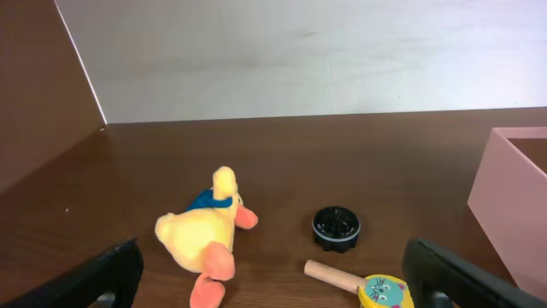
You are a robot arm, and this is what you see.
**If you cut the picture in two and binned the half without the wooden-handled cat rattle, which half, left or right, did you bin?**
left

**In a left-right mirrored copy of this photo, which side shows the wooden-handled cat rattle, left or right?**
left

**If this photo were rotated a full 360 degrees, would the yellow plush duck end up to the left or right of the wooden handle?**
left

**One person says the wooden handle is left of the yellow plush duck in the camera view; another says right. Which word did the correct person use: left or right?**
right

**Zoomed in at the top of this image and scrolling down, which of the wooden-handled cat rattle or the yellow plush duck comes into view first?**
the yellow plush duck

